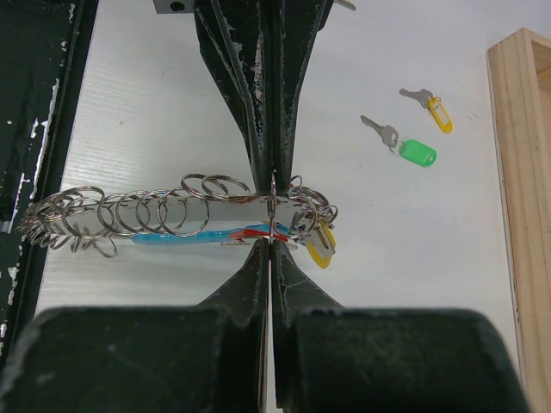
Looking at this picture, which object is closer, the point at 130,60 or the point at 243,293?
the point at 243,293

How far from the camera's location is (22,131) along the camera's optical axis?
0.240 meters

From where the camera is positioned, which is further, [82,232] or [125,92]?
[125,92]

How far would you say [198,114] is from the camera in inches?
11.66

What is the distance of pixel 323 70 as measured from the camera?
360 mm

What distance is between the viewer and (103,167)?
25.9 centimetres

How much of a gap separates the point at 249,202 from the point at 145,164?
6.21 inches

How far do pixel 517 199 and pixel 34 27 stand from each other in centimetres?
52.9

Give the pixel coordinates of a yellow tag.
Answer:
(323, 261)

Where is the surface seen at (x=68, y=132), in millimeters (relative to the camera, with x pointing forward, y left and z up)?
(254, 158, 58)

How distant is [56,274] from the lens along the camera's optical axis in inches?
9.20

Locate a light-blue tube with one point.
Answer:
[176,238]

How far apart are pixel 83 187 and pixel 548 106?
2.089ft

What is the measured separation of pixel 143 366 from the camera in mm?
30

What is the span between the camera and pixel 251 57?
10.8 cm

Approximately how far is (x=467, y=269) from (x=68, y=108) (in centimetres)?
42.9

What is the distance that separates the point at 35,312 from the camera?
0.225 metres

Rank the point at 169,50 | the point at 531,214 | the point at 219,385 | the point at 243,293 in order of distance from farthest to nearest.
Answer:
the point at 531,214 → the point at 169,50 → the point at 243,293 → the point at 219,385

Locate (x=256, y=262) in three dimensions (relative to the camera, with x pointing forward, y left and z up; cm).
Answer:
(11.1, 0.6, -1.8)
